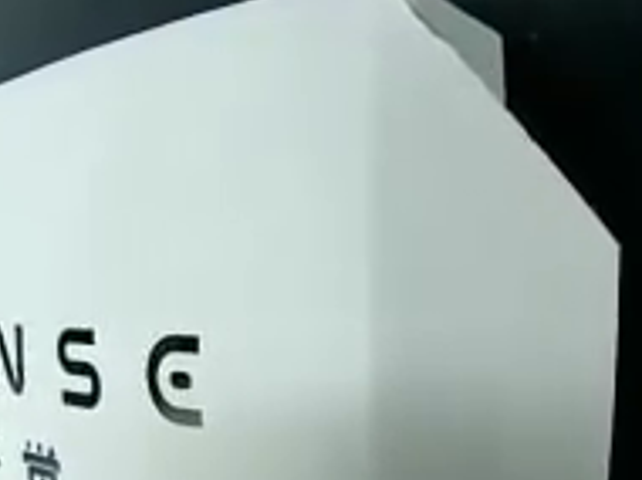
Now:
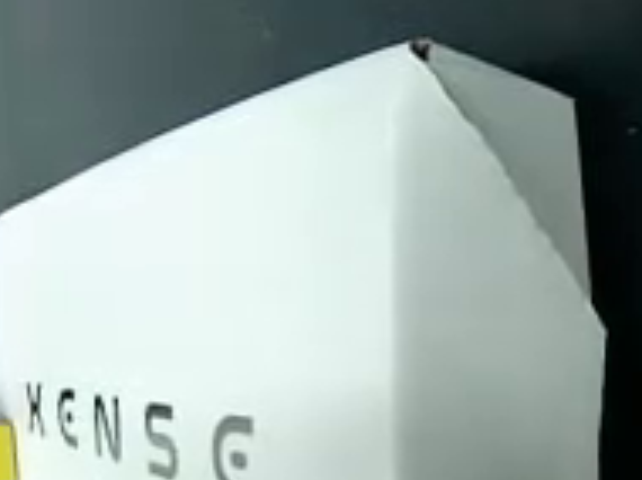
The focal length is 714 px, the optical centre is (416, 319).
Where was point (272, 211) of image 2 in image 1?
[220, 105]
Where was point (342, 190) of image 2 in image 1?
[300, 81]
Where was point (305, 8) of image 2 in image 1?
out of view
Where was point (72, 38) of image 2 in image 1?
out of view
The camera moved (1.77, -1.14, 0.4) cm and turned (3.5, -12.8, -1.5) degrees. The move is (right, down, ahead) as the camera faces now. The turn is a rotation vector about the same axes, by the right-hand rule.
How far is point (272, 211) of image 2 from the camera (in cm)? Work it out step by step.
Match in image 1: (220, 105)
Lens distortion: too large to triangulate
Estimated depth: about 11.4 cm
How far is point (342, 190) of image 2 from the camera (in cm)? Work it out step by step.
Match in image 1: (300, 81)
Lens distortion: too large to triangulate
Estimated depth: about 10.4 cm
